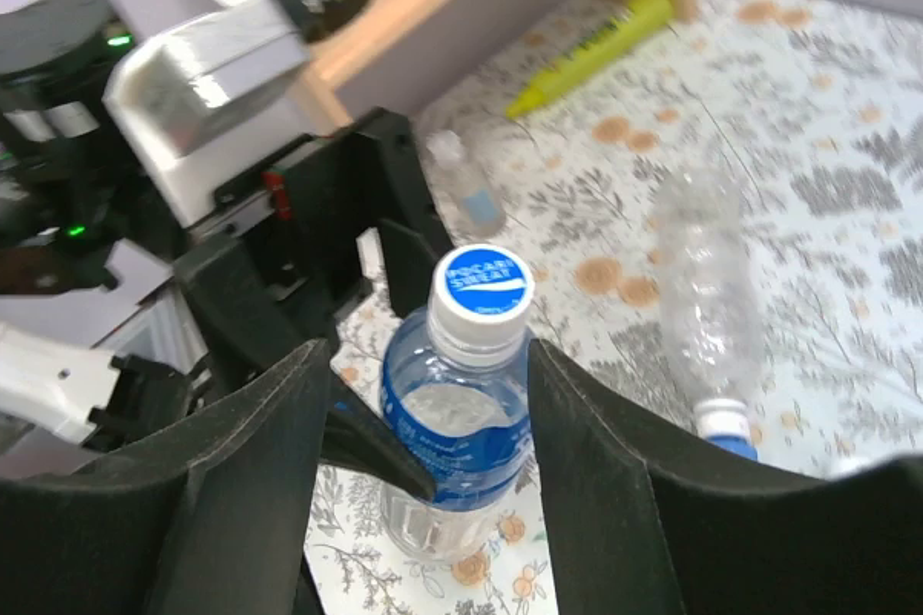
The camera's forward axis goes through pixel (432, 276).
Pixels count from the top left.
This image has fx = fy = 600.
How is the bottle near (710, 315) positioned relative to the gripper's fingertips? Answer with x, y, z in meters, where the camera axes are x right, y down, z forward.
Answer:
[0.185, 0.006, 0.248]
